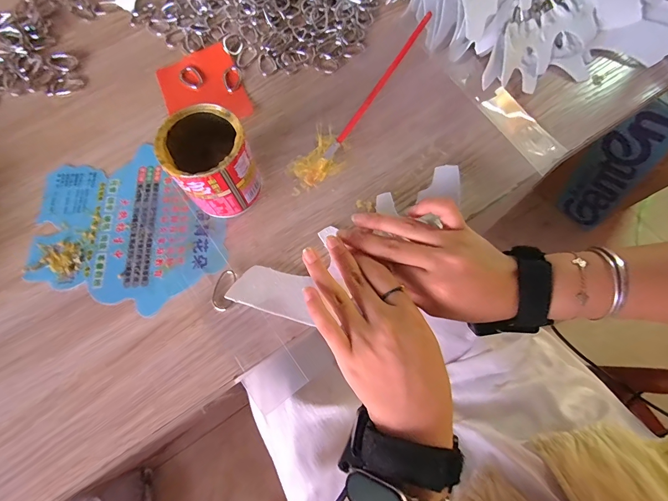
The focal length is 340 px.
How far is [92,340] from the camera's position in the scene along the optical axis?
271 millimetres

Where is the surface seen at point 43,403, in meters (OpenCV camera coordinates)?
(-0.219, 0.116, 0.259)

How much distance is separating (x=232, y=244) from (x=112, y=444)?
0.555ft

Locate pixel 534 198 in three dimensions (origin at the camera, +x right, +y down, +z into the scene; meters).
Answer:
(0.597, -0.156, 1.023)

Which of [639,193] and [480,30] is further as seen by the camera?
[639,193]

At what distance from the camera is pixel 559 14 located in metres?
0.343

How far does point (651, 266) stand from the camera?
0.843 feet

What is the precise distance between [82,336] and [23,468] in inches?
3.69

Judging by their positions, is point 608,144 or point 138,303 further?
point 608,144

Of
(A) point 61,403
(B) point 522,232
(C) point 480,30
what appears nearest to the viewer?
(A) point 61,403

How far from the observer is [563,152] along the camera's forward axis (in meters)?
0.323

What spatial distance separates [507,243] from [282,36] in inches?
35.76

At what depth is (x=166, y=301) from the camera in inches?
11.11

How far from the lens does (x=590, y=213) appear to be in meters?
0.959

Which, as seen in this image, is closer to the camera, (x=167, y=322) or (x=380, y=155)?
(x=167, y=322)

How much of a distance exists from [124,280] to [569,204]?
1108 millimetres

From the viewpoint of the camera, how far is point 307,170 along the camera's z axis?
31.8 centimetres

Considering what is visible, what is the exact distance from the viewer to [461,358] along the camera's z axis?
0.419m

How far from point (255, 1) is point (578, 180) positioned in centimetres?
92.1

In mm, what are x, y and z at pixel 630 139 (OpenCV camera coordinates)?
(640, -239, 742)

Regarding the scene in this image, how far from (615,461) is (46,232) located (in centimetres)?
55.7

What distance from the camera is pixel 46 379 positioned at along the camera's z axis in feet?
0.860

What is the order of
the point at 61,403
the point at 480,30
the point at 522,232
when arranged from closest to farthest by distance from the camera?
1. the point at 61,403
2. the point at 480,30
3. the point at 522,232
